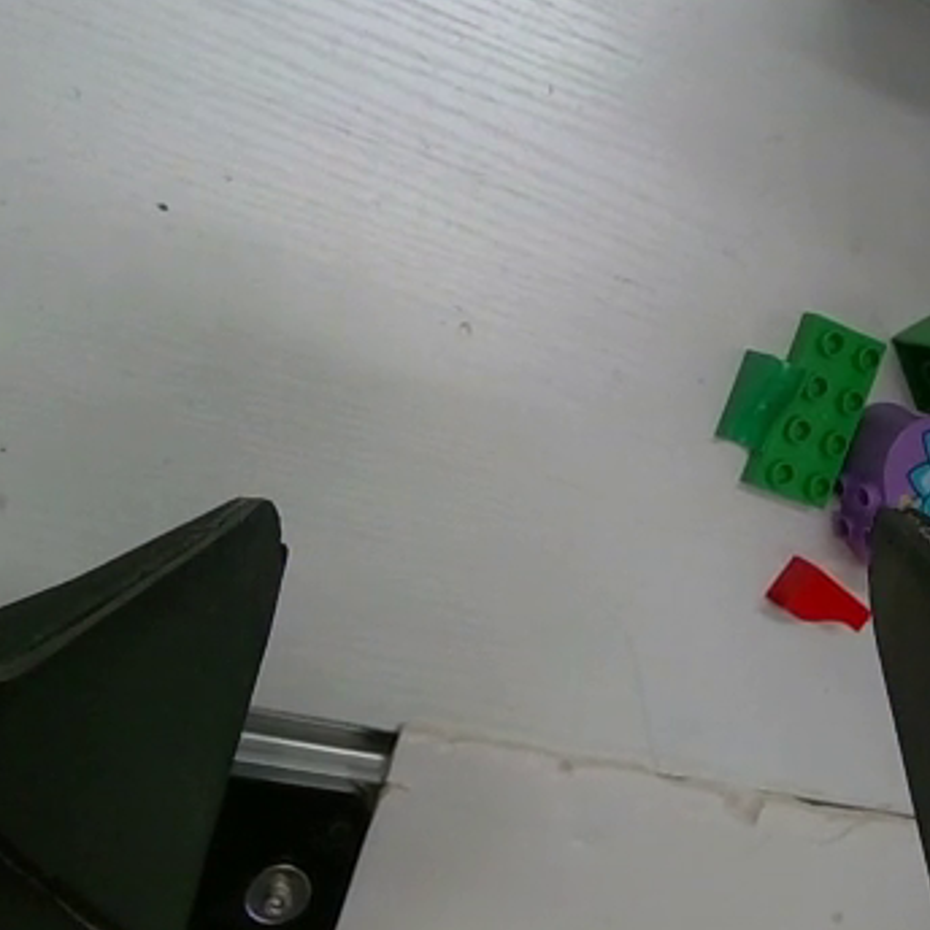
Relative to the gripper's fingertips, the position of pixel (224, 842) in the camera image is lower.
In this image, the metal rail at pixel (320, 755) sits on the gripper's left.
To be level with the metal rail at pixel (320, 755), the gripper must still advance 46 millimetres.
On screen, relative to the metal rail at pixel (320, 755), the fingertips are higher.
